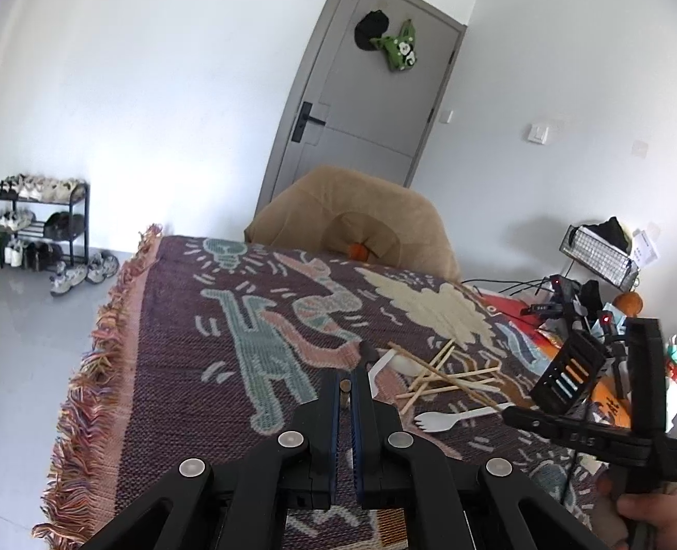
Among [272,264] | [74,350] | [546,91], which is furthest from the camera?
[546,91]

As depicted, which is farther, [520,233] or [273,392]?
[520,233]

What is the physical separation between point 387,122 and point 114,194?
1.620 metres

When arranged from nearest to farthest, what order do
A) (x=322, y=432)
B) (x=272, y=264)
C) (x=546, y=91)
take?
(x=322, y=432), (x=272, y=264), (x=546, y=91)

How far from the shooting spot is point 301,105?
1528 millimetres

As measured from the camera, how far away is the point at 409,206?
0.864m

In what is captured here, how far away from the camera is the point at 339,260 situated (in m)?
0.631

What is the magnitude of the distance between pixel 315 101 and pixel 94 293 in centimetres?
152.3

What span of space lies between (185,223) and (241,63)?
932 mm

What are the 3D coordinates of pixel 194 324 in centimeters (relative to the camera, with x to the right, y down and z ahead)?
(-15.5, 5.2, 31.5)

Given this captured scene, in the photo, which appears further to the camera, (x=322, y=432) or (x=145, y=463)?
(x=145, y=463)

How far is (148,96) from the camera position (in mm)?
1239

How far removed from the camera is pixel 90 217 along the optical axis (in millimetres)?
1409

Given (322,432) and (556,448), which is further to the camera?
(556,448)

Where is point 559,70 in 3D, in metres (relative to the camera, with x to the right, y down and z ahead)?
(0.962, -0.926, 0.926)

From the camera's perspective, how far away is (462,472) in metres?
0.060

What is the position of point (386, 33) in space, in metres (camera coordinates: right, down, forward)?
(0.260, -1.370, 1.402)

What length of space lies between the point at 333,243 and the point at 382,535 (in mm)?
721

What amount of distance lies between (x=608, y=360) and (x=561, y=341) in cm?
39.4

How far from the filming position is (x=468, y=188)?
145.7cm

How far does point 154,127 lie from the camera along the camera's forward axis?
133.6cm

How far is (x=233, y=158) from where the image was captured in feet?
5.132

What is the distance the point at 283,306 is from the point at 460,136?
5.158 ft
